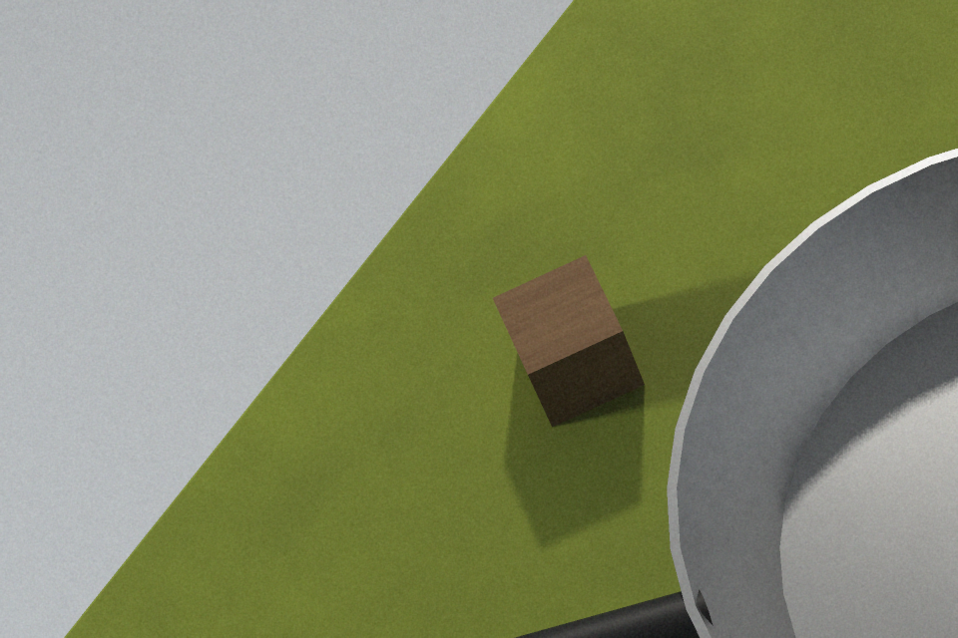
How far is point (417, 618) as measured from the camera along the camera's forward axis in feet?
3.291

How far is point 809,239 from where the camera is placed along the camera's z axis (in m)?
0.989

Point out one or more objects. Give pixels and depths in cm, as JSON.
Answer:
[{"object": "cube", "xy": [569, 341], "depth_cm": 100.5}]

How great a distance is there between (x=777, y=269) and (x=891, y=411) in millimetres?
58

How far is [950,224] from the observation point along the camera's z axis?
1000 mm

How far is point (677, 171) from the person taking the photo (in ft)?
3.515

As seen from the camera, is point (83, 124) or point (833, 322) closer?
point (833, 322)

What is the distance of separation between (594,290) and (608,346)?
2.0 cm

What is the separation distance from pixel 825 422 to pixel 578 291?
0.089 m

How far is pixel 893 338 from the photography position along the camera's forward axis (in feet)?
3.311

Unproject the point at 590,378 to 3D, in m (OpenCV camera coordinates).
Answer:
(0.036, 0.019, 1.015)

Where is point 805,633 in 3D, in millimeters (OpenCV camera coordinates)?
(99, 95, 961)

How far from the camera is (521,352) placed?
1.007 m

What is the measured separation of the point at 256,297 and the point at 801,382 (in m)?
1.038

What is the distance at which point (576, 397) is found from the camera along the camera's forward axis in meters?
1.021

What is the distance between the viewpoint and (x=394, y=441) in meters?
1.042

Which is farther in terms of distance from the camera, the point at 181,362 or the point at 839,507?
the point at 181,362
